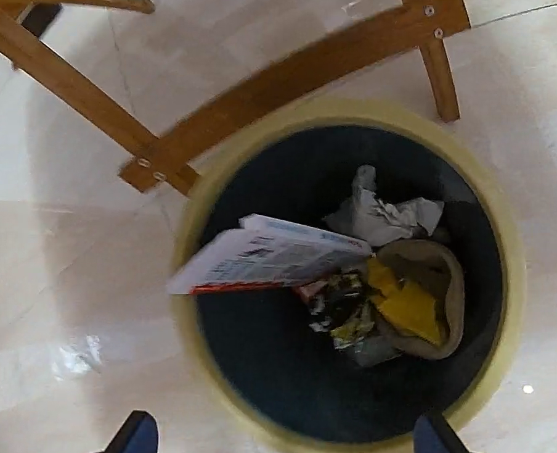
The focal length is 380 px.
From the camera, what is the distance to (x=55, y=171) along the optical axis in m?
0.751

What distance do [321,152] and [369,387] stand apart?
223mm

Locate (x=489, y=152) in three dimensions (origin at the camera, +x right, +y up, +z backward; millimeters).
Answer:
(252, 102, -404)

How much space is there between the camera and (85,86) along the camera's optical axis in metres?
0.340

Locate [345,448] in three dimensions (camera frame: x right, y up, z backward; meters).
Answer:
(0.046, -0.149, -0.220)

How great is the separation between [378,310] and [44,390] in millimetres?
865

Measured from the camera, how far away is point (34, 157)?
0.800 metres

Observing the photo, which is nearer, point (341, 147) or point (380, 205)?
point (341, 147)

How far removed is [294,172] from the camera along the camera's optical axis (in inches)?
11.75

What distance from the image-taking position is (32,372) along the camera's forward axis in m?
0.772

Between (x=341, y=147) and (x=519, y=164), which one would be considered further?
(x=519, y=164)

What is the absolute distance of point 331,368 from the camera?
366mm

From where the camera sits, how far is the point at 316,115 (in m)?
0.236

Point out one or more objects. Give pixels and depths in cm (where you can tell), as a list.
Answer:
- chocolate box (266, 258)
- round bin (512, 271): 18.2 cm

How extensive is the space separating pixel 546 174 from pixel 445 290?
0.790ft

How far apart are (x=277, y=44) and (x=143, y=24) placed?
332 mm

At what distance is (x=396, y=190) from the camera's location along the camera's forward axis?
0.308 m

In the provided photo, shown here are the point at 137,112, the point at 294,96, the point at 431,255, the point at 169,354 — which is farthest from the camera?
the point at 137,112
